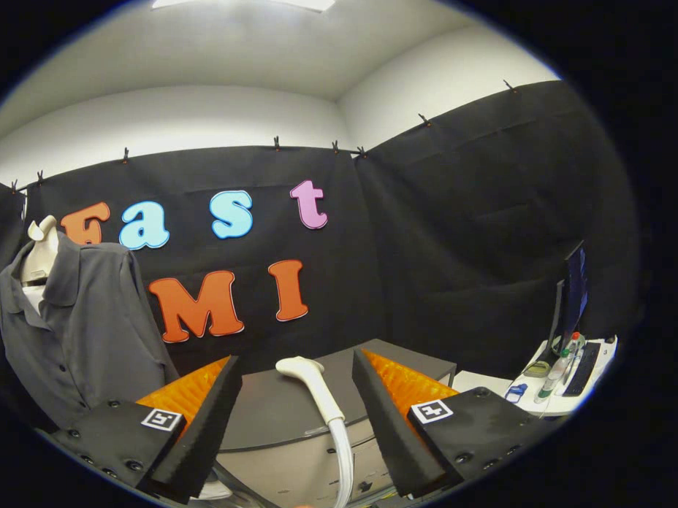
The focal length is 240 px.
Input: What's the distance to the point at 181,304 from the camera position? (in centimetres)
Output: Approximately 87.2 cm.
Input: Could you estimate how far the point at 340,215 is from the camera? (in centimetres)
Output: Approximately 149.6 cm.
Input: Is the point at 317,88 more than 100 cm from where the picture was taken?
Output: Yes.
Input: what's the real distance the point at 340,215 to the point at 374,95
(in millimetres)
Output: Approximately 1323 mm.
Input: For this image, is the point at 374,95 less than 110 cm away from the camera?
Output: No.
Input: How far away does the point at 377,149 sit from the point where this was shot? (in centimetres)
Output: Approximately 149.7 cm.
